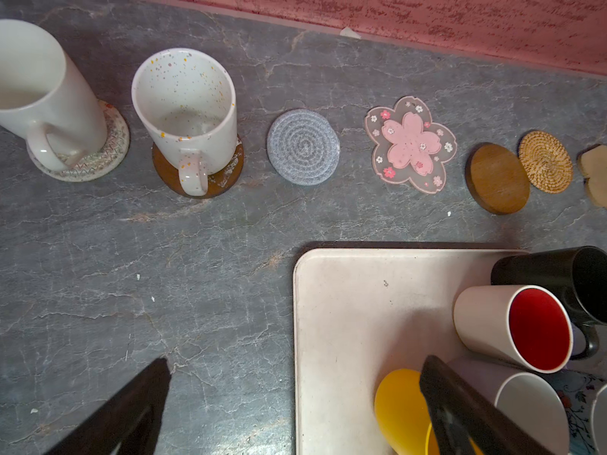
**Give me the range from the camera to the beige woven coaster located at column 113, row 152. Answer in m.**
Depth: 0.300 metres.

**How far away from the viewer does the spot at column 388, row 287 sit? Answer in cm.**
About 34.5 centimetres.

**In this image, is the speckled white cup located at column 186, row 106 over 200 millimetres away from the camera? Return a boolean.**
true

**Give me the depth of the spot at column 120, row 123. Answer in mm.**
Estimated at 309 millimetres.

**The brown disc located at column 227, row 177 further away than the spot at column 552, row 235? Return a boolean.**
false

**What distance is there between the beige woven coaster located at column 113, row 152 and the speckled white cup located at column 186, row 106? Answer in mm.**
My estimate is 103 millimetres.

